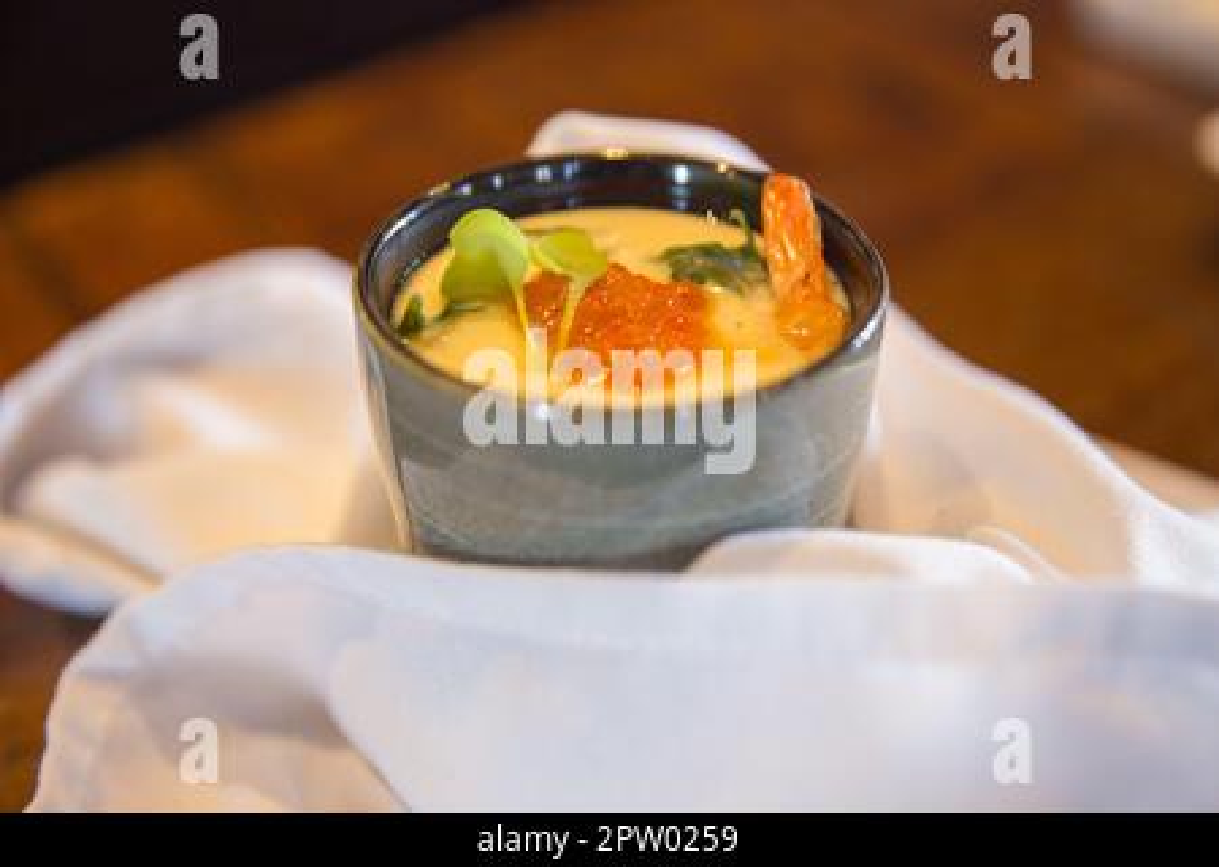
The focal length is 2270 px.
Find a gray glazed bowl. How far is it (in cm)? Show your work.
Position in the image: (605, 475)
Edge pixels: (367, 388), (870, 405)
Size in the image = √((870 − 367)² + (405 − 388)²) = 503 px
Real size ≈ 8.3 cm
Depth = focal length × real size ÷ size in the image = 2270 × 8.3 ÷ 503 = 37.5 cm
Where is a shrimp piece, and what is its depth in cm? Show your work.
Position in the image: (797, 266)
Edge pixels: (778, 174), (819, 353)
Size in the image = √((819 − 778)² + (353 − 174)²) = 184 px
Real size ≈ 3.2 cm
Depth = focal length × real size ÷ size in the image = 2270 × 3.2 ÷ 184 = 39.5 cm
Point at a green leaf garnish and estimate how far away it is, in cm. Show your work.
Position in the image: (486, 261)
Edge pixels: (480, 209), (526, 331)
Size in the image = √((526 − 480)² + (331 − 209)²) = 130 px
Real size ≈ 2.2 cm
Depth = focal length × real size ÷ size in the image = 2270 × 2.2 ÷ 130 = 38.4 cm
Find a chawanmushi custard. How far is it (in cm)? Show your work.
Position in the image: (632, 288)
Edge pixels: (399, 293), (838, 283)
Size in the image = √((838 − 399)² + (293 − 283)²) = 439 px
Real size ≈ 7.7 cm
Depth = focal length × real size ÷ size in the image = 2270 × 7.7 ÷ 439 = 39.8 cm
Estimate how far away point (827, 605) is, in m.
0.362
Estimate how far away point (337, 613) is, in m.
0.381
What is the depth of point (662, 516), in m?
0.370
